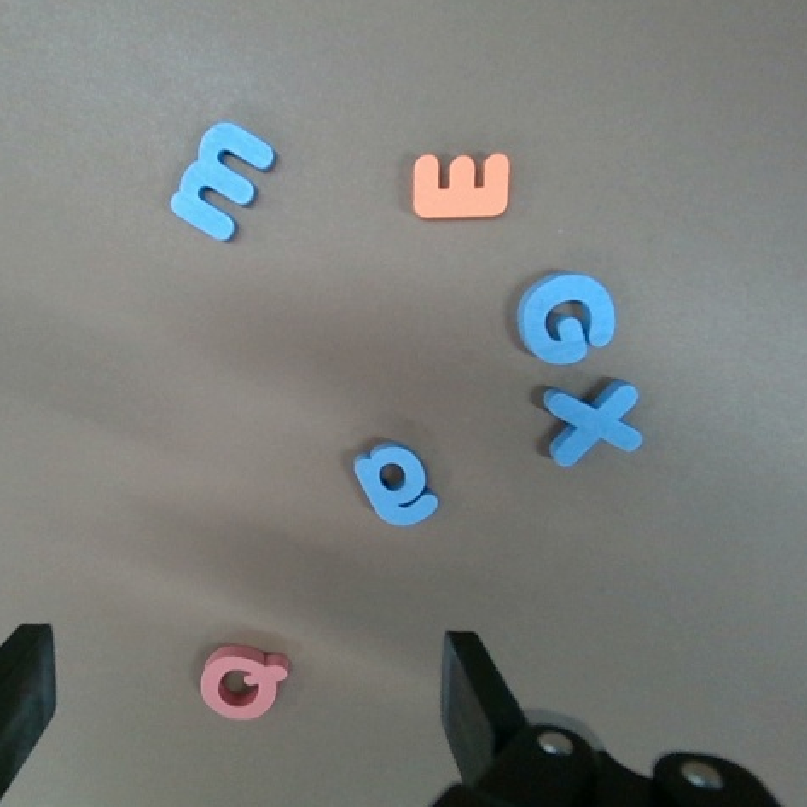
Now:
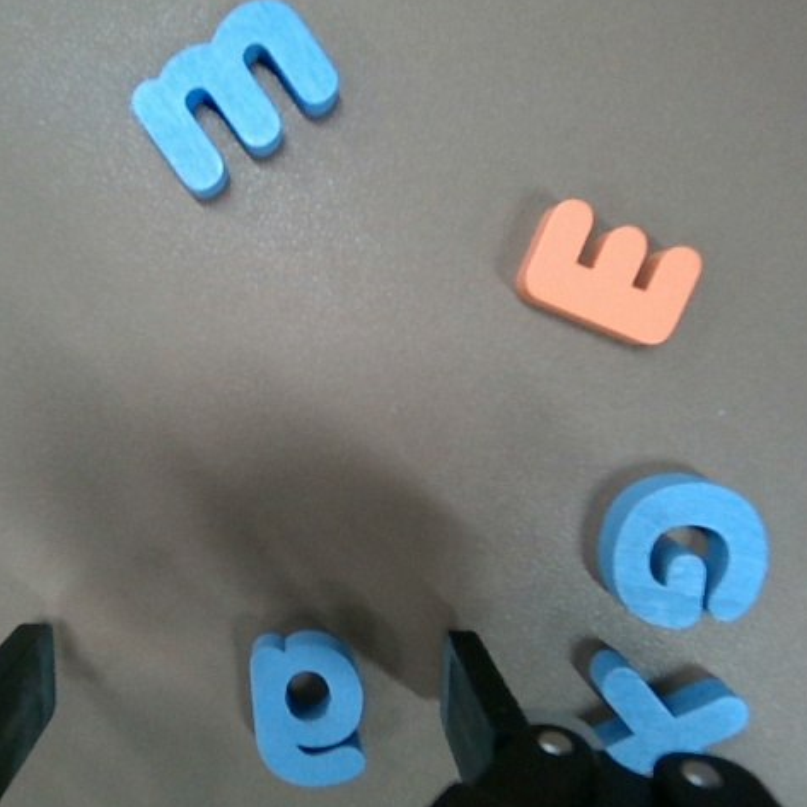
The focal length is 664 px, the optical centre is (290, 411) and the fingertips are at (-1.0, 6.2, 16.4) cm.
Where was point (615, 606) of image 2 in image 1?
[541, 363]
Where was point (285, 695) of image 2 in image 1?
[380, 481]
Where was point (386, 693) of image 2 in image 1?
[437, 461]
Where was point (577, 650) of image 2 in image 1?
[533, 395]
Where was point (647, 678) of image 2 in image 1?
[579, 395]
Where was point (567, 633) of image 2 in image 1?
[524, 388]
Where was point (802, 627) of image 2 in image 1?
[647, 331]
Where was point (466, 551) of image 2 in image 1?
[450, 366]
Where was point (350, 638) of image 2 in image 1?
[405, 439]
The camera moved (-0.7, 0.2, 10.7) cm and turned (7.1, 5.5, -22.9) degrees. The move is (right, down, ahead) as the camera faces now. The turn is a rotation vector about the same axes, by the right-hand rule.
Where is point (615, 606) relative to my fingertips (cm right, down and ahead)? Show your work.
Same point in image 1: (541, 363)
Lens distortion: small
Corrected for the turn = (541, 363) rotated by (-7.1, -5.5, 22.9) degrees = (456, 530)
Shift in x = 456 - 615 = -159 px
Pixels from centre = 456 - 290 = 166 px
Depth = (focal length * move right - pixels from centre * move ahead) / shift = (664 * (-0.7) - 166 * 10.7) / (-159) = (-464.8 - 1776.2) / (-159) = -2241 / (-159) = 14.1 cm
Right of the camera = (x - centre x) * depth / focal length = (615 - 290) * 14.1 / 664 = 6.9 cm
Down from the camera = (y - centre y) * depth / focal length = (606 - 411) * 14.1 / 664 = 4.1 cm
Offset = (right, down, depth) - fingertips = (6.9, 4.1, 14.1) - (-1.0, 6.2, 16.4) = (7.9, -2.1, -2.3) cm
If I closed now, would that point be between the fingertips? no
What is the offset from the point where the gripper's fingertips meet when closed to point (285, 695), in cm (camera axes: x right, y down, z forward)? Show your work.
Same point in image 1: (380, 481)
Lens distortion: small
Corrected for the turn = (380, 481) rotated by (-7.1, -5.5, 22.9) degrees = (267, 581)
Shift in y = 581 - 695 = -114 px
Pixels from centre = 581 - 411 = 170 px
Depth = (focal length * move down - pixels from centre * move ahead) / shift = (664 * 0.2 - 170 * 10.7) / (-114) = (132.8 - 1819) / (-114) = -1686.2 / (-114) = 14.8 cm
Right of the camera = (x - centre x) * depth / focal length = (285 - 290) * 14.8 / 664 = -0.1 cm
Down from the camera = (y - centre y) * depth / focal length = (695 - 411) * 14.8 / 664 = 6.3 cm
Offset = (right, down, depth) - fingertips = (-0.1, 6.3, 14.8) - (-1.0, 6.2, 16.4) = (0.9, 0.1, -1.6) cm
If I closed now, would that point be between the fingertips? yes
